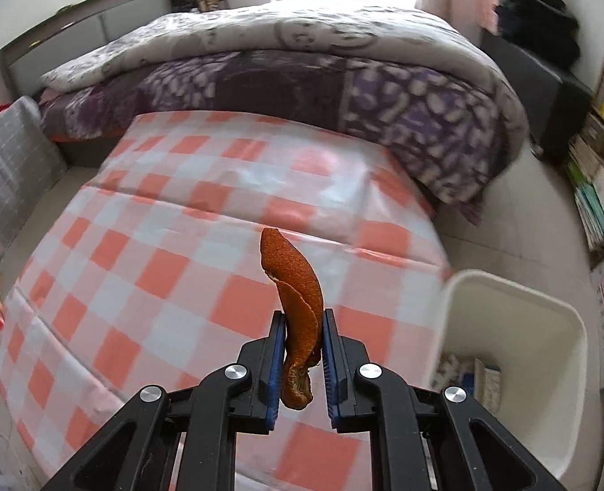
[request] Measure how much further back the spot at pixel (157, 221) is relative to the white bin @ (506, 317).
[reply] The spot at pixel (157, 221) is more remote from the camera than the white bin @ (506, 317) by 7.4cm.
[request] When you look at this picture and think about how far things are from the camera, which would you say is nearer, the spot at pixel (269, 385) or the spot at pixel (205, 463)?
[reply] In the depth comparison of the spot at pixel (269, 385) and the spot at pixel (205, 463), the closer one is the spot at pixel (205, 463).
[request] Checking: how far is the spot at pixel (368, 455) from my camera right now?
[reply] The spot at pixel (368, 455) is at a depth of 17.1cm.
[request] From where this photo was taken, how far away is the spot at pixel (261, 353)?
[reply] The spot at pixel (261, 353) appears at a camera distance of 8.8cm.
